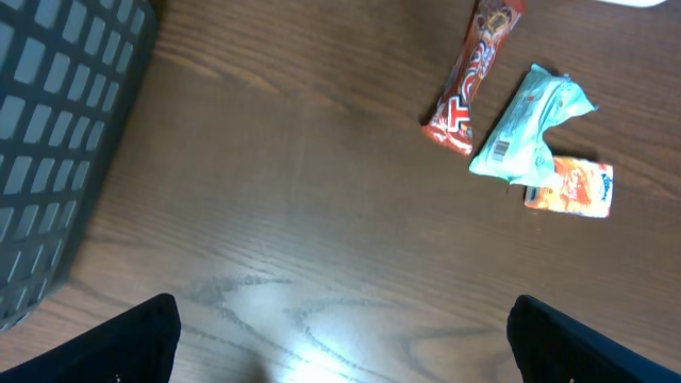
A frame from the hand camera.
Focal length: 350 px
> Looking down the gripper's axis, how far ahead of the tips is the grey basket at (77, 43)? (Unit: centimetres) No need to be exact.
Something like 19 cm.
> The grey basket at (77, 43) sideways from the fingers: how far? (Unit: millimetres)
185 mm to the left to line up with the grey basket at (77, 43).
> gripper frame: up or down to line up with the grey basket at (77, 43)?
For pointing at the grey basket at (77, 43), the required vertical shift in the tool frame is up.
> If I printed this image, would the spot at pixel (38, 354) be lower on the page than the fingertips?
Yes.
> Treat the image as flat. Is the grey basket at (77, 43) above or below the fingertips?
The grey basket at (77, 43) appears above the fingertips in the image.
